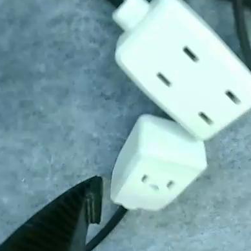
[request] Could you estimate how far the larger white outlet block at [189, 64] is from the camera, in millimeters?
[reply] Around 110 millimeters.
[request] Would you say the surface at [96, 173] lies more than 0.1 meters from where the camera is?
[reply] yes
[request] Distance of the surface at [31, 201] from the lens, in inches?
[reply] Close to 6.9 inches.
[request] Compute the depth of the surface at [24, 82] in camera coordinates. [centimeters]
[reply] It's about 13.1 centimeters away.
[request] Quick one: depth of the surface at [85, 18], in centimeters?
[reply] Looks like 11.8 centimeters.
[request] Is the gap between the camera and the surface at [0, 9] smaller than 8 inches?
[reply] yes
